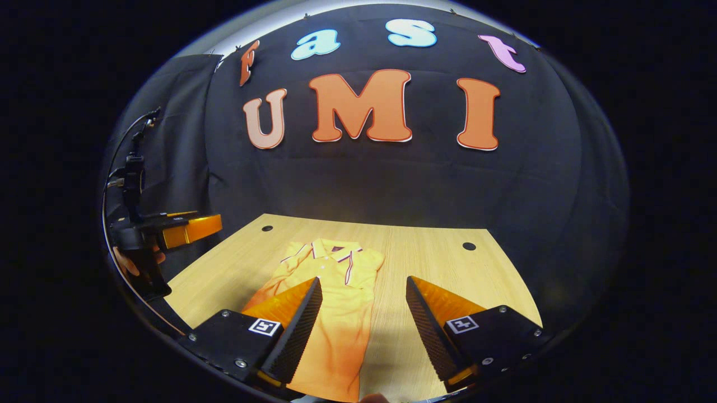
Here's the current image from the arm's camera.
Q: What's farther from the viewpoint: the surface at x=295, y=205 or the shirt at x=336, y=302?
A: I'd go with the surface at x=295, y=205.
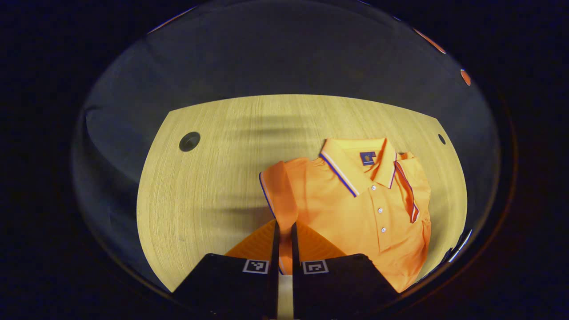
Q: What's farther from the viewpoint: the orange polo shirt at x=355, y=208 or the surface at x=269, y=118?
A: I'd go with the surface at x=269, y=118.
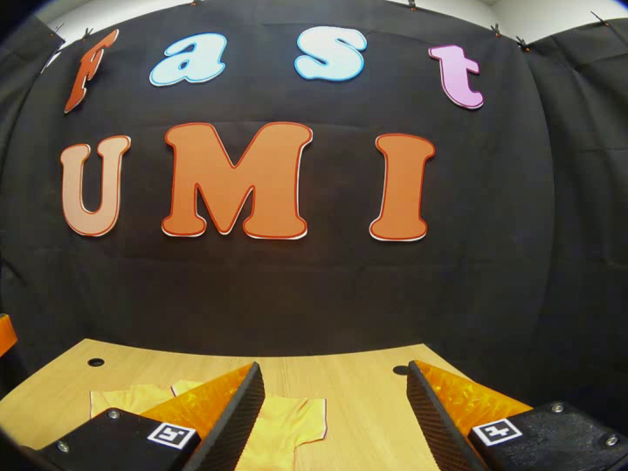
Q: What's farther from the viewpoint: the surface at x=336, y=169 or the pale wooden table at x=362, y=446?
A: I'd go with the surface at x=336, y=169.
